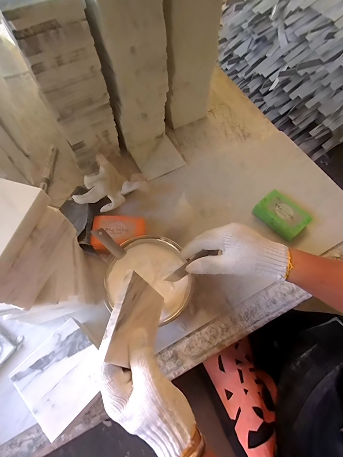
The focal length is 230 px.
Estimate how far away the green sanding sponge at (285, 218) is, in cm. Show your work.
Opposite edges: (261, 198), (302, 231)
True size ≈ 10.2 cm
Size in the image = √((302 - 261)² + (231 - 198)²) = 53 px
Distance from the camera = focal length × true size / size in the image = 230 × 10.2 / 53 = 44.3 cm
